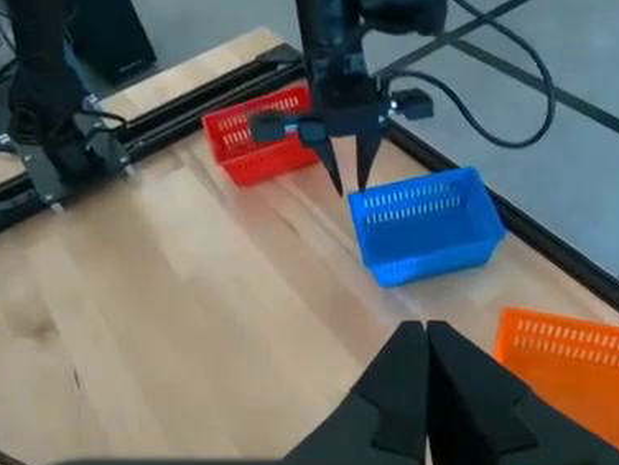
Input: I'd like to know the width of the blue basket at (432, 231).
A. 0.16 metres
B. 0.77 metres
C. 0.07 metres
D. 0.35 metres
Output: A. 0.16 metres
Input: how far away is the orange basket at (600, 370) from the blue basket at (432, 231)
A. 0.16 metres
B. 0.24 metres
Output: B. 0.24 metres
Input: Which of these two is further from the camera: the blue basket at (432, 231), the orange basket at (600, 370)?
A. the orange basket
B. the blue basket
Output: B. the blue basket
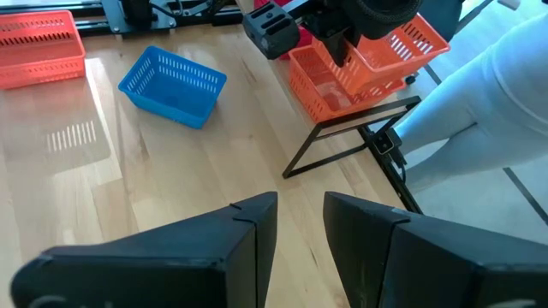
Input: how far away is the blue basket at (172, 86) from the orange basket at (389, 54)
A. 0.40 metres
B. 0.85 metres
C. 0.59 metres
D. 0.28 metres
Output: A. 0.40 metres
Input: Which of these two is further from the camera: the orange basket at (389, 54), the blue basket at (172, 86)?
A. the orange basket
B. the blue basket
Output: B. the blue basket
